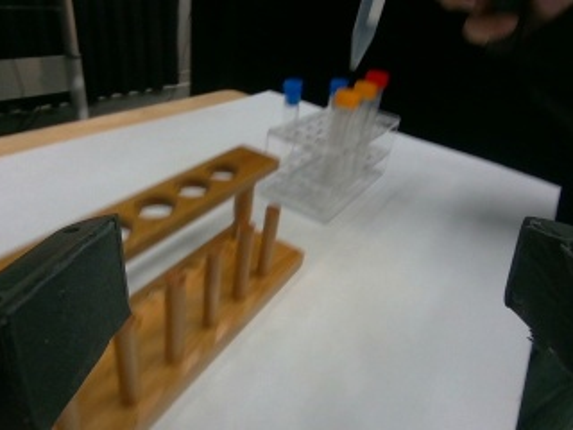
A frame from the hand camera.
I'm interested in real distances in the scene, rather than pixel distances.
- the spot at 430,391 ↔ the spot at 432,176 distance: 33 cm.
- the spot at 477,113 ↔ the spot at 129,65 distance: 215 cm.
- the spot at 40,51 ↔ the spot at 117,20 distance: 47 cm.
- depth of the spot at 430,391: 24 cm.
